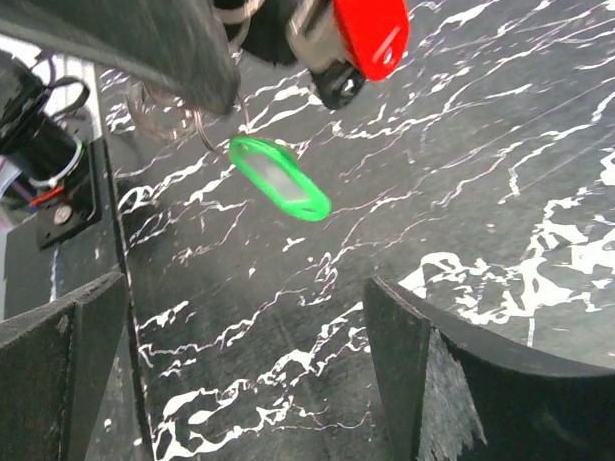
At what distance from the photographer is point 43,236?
39.4cm

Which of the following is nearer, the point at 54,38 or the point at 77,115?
the point at 54,38

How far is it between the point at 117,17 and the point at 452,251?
0.223 metres

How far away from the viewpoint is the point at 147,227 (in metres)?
0.360

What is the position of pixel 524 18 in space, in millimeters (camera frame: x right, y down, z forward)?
(165, -163, 348)

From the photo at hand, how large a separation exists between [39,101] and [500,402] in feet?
1.464

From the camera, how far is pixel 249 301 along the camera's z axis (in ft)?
0.952

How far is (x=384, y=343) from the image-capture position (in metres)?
0.125

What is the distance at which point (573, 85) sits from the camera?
0.301 meters

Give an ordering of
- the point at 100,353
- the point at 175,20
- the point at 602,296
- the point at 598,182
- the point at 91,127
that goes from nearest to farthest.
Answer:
the point at 175,20 < the point at 100,353 < the point at 602,296 < the point at 598,182 < the point at 91,127

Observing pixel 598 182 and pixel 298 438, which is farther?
pixel 598 182

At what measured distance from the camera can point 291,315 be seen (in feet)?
0.904

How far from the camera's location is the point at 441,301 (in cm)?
25.2

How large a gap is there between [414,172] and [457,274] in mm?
81

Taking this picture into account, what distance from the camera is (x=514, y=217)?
26.6cm

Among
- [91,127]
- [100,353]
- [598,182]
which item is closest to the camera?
[100,353]

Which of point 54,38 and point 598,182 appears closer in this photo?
point 54,38

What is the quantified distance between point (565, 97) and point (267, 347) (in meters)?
0.252

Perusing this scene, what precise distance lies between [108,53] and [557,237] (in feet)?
0.802

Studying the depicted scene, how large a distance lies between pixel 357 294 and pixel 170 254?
155mm

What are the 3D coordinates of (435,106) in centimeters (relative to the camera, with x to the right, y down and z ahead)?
(9.3, -9.1, 32.9)

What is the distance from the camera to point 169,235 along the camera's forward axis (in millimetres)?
346

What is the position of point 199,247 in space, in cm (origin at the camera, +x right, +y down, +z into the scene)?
(-8.4, 1.3, 32.9)
